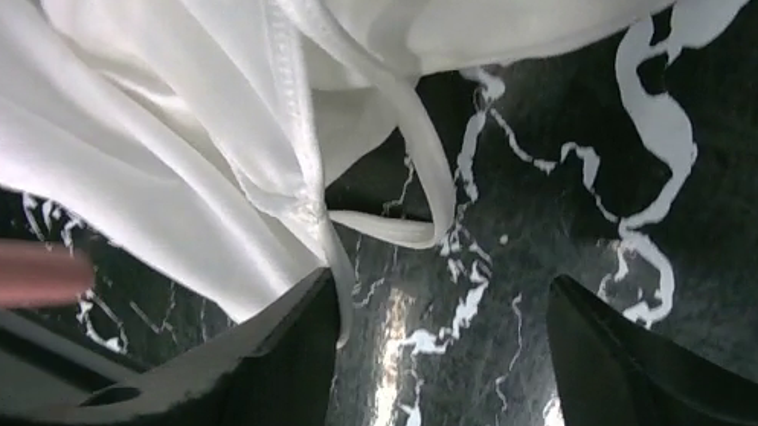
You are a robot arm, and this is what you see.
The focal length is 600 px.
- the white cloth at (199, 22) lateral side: left
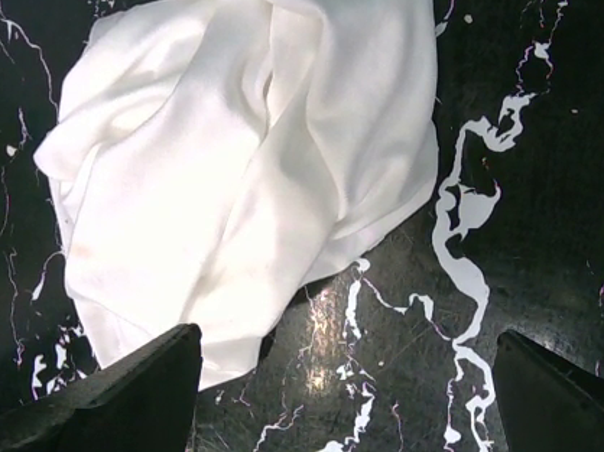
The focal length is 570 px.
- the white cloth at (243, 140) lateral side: left
